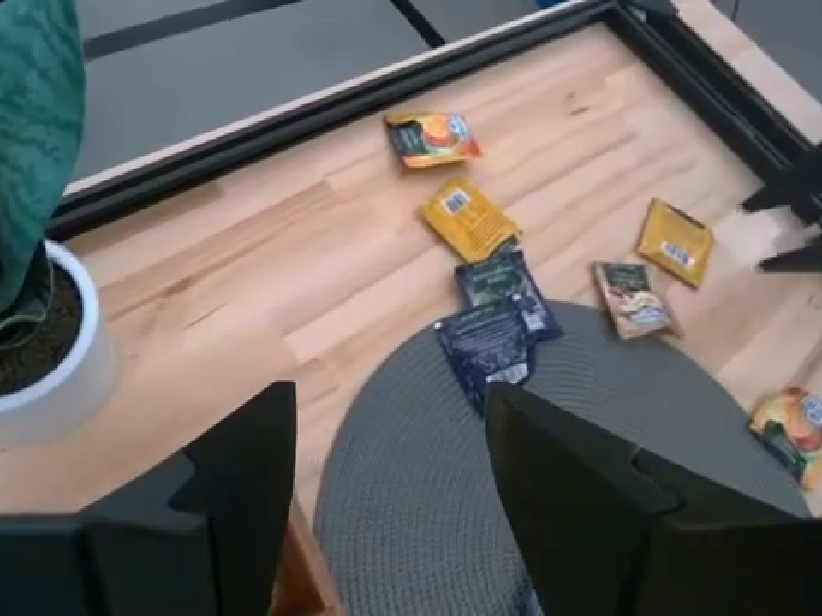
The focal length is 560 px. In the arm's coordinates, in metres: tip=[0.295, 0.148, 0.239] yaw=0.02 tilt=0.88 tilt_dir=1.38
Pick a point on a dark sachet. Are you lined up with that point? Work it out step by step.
Dark sachet: pixel (482, 334)
Spot straight below the gripper: (261, 545)
Error right in the image ≈ 0.144 m
Error up in the image ≈ 0.140 m
Image right, in the arm's axes = (cos(yaw), sin(yaw)) = (cos(0.02), sin(0.02)) = (1.000, 0.020)
Image up, in the arm's axes = (-sin(yaw), cos(yaw)) = (-0.020, 1.000)
Move = error right × image right + error up × image up = 0.144 × (1.000, 0.020) + 0.140 × (-0.020, 1.000) = (0.141, 0.143) m
Target = tip + move = (0.295, 0.148) + (0.141, 0.143) = (0.436, 0.291) m
Length of the move = √(0.141² + 0.143²) = 0.201 m
Lined up (within 0.02 m)? 0.201 ≥ 0.02, so no
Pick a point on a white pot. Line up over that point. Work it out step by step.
White pot: pixel (33, 416)
Spot straight below the gripper: (261, 545)
Error right in the image ≈ -0.123 m
Error up in the image ≈ 0.052 m
Image right, in the arm's axes = (cos(yaw), sin(yaw)) = (cos(0.02), sin(0.02)) = (1.000, 0.020)
Image up, in the arm's axes = (-sin(yaw), cos(yaw)) = (-0.020, 1.000)
Move = error right × image right + error up × image up = -0.123 × (1.000, 0.020) + 0.052 × (-0.020, 1.000) = (-0.124, 0.050) m
Target = tip + move = (0.295, 0.148) + (-0.124, 0.050) = (0.171, 0.198) m
Length of the move = √((-0.124)² + 0.050²) = 0.134 m
Already lined up (within 0.02 m)? 0.134 ≥ 0.02, so no
